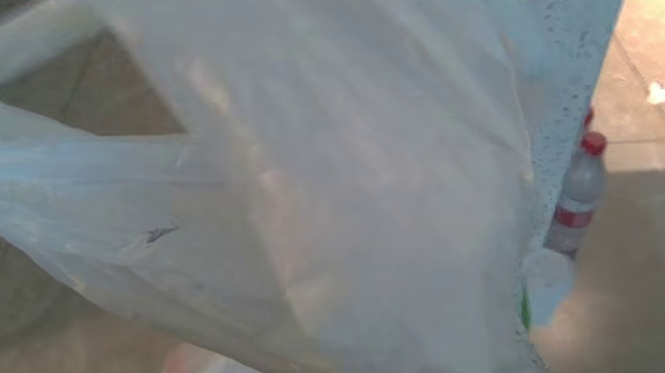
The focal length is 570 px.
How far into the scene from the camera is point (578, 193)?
816 millimetres

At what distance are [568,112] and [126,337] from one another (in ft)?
2.517

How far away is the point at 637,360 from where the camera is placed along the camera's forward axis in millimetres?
777

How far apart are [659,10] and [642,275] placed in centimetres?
85.1

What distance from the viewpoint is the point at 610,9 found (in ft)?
0.727

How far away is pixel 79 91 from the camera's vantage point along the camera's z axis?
1.297 m

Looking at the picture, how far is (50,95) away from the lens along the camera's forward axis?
51.00 inches

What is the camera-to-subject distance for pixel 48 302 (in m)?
0.903

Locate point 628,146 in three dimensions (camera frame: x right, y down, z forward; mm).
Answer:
(557, -74, 1075)

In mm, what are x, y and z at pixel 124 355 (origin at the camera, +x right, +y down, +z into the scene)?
(-303, 247, 830)

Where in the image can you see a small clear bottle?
(579, 194)

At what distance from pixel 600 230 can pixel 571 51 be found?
79.6 cm

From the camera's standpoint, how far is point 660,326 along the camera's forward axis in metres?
0.811

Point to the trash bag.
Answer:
(325,182)

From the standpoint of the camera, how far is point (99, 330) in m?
0.861
